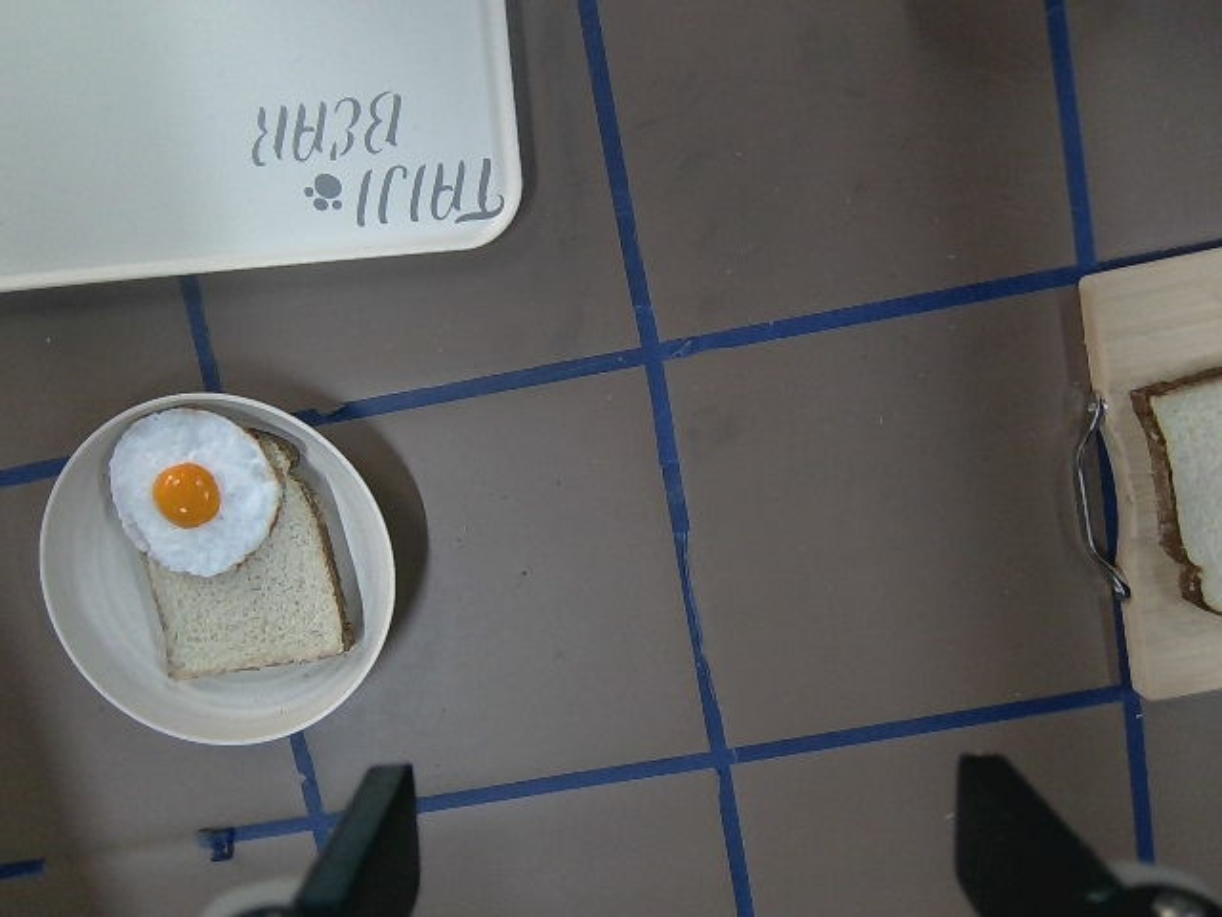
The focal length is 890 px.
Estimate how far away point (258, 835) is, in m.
0.536
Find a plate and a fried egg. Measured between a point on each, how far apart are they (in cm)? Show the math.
Plate: pixel (96, 581), depth ≈ 50.5 cm
Fried egg: pixel (193, 478), depth ≈ 47.4 cm
Offset in the image plane ≈ 9.2 cm
Depth offset = 50.5 - 47.4 = 3.1 cm
Distance = √(offset in the image plane² + depth offset²) = √(9.2² + 3.1²) = 9.7 cm
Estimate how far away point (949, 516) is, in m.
0.493
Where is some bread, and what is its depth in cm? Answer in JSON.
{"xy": [273, 610], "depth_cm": 49.7}
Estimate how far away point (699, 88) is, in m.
0.465
